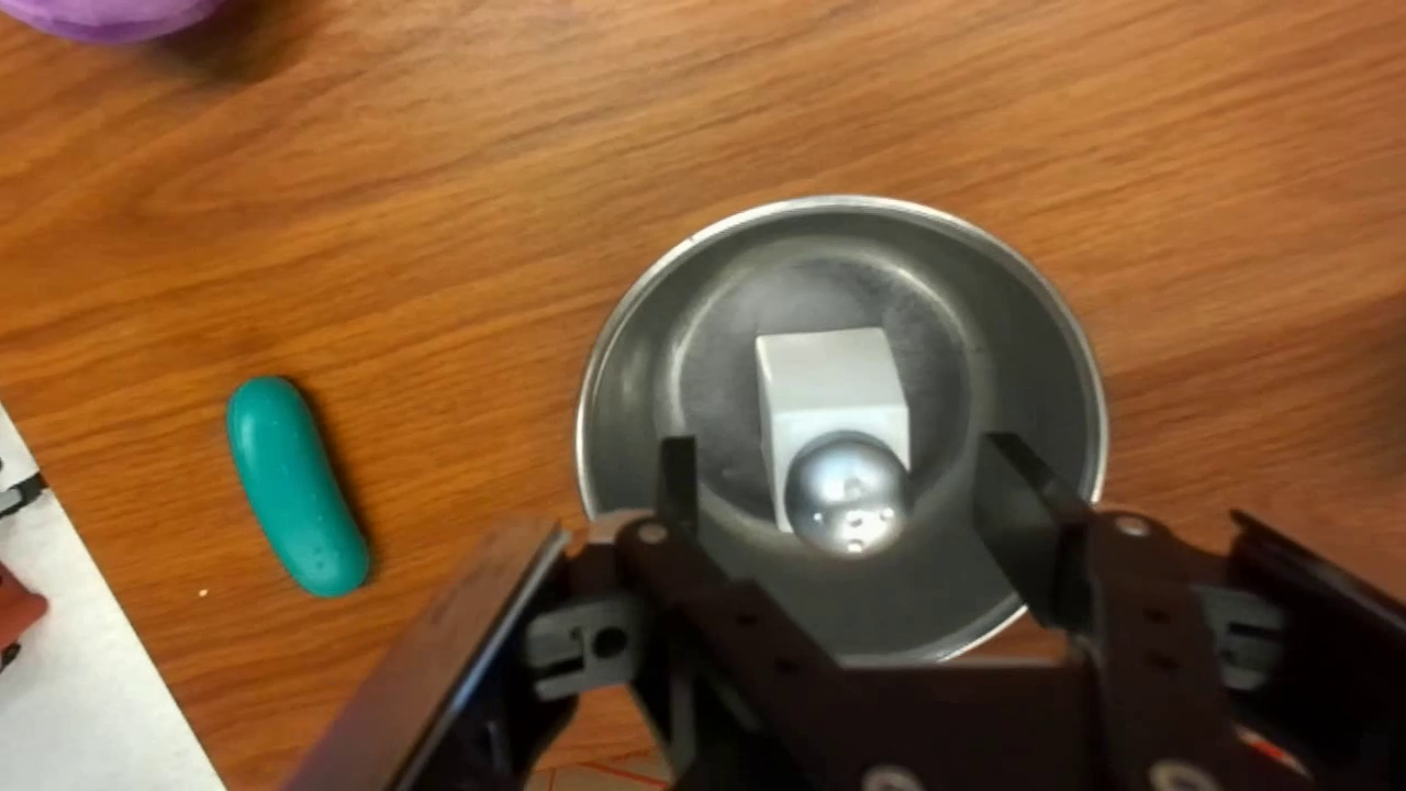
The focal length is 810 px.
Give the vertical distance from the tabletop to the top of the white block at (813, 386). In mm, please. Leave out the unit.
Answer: 57
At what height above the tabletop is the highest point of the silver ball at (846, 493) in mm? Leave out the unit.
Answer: 72
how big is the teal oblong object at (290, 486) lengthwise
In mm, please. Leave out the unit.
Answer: 71
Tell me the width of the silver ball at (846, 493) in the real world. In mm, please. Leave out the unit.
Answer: 26
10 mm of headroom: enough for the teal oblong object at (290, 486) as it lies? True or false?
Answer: False.
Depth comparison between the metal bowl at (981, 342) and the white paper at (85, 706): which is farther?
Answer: white paper
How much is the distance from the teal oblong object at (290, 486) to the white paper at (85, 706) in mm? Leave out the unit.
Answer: 1410
